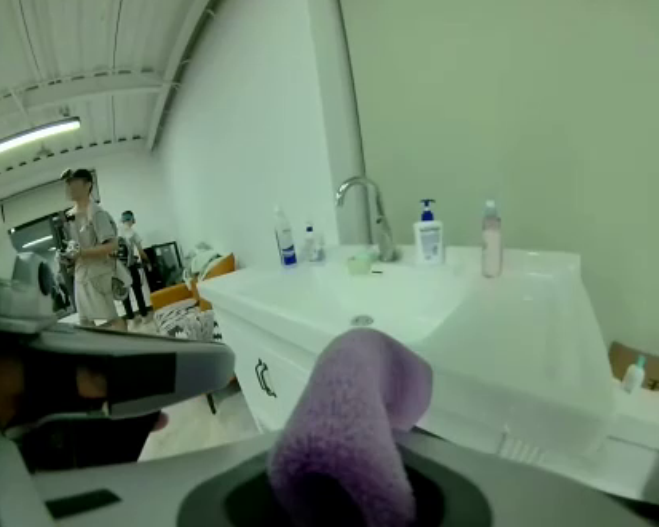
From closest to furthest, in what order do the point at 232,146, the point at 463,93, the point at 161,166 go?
the point at 463,93
the point at 232,146
the point at 161,166

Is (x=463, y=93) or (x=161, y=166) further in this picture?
(x=161, y=166)

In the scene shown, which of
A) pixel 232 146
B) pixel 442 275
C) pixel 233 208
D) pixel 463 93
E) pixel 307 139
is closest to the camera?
pixel 442 275

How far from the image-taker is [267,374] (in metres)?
0.620

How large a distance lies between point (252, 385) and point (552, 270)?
0.952m

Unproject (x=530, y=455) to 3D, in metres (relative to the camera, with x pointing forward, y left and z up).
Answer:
(0.154, -0.213, -0.195)

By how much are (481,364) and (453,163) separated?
753mm

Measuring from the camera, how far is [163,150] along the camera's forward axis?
122.11 inches

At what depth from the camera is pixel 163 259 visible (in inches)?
133.82

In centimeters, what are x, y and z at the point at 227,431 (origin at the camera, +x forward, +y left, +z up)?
(101.8, 54.9, -85.3)

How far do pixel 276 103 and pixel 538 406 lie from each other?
1.320m

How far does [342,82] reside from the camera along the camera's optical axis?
3.013 feet

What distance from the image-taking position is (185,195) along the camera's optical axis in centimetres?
253.5

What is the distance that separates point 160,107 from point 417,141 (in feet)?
10.651

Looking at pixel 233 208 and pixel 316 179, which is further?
pixel 233 208

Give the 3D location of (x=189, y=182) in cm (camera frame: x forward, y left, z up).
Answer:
(233.8, 145.6, 87.3)

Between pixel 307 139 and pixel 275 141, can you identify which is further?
pixel 275 141

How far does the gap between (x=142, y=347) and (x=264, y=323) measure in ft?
1.195

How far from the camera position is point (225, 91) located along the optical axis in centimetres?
138.5

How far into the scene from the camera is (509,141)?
0.594m

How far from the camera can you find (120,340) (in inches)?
3.26

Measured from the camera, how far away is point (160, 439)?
96.6cm

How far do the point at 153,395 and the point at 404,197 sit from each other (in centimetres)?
94.7
